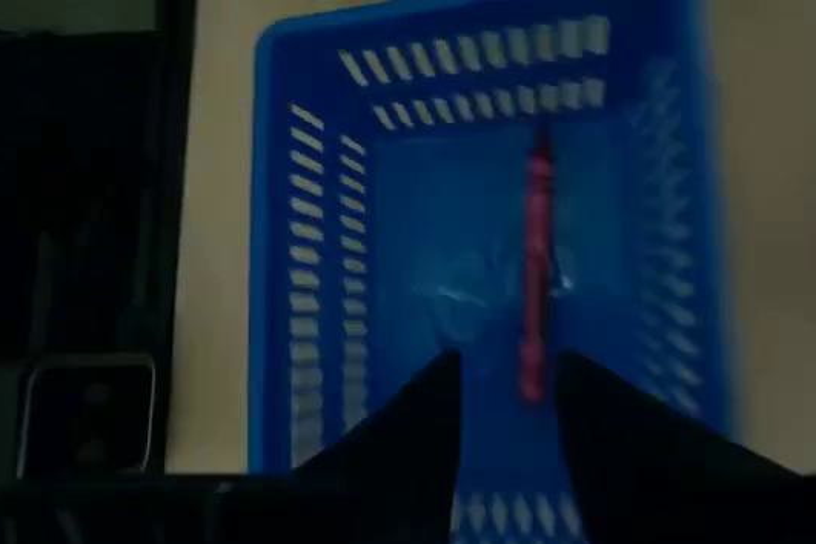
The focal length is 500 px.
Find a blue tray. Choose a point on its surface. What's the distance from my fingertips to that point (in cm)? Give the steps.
Where the fingertips would meet: at (514, 364), depth: about 10.9 cm
Blue tray: at (409, 89), depth: about 15.8 cm
Forward = object depth - fingertip depth = 15.8 - 10.9 = 4.9 cm
Right of the fingertips: about -2.8 cm
Down from the fingertips: about -7.9 cm
Distance = sqrt(forward^2 + right^2 + down^2) = sqrt(4.9^2 + (-2.8)^2 + (-7.9)^2) = 9.7 cm
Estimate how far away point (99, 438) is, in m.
0.17
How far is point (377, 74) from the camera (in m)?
0.15
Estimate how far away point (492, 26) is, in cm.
13.2
